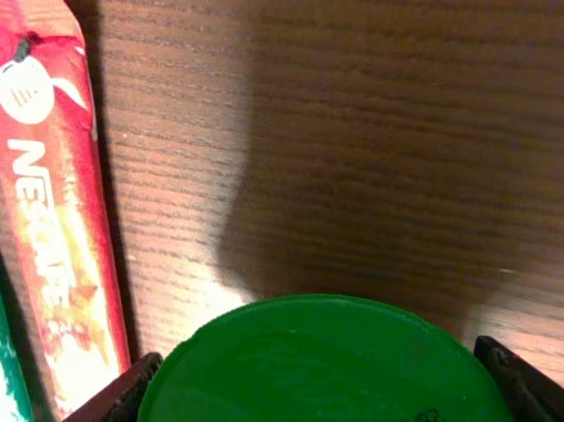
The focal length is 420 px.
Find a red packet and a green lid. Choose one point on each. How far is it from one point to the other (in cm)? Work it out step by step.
Red packet: pixel (23, 36), depth ~ 9.3 cm
Green lid: pixel (318, 378), depth ~ 7.7 cm
Offset across the image ~ 9.7 cm
Depth offset = 9.3 - 7.7 = 1.6 cm
Distance = sqrt(offset across the image**2 + depth offset**2) = sqrt(9.7**2 + 1.6**2) = 9.8 cm
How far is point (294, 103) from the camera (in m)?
0.095
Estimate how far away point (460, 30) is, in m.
0.083
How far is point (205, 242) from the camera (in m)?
0.113
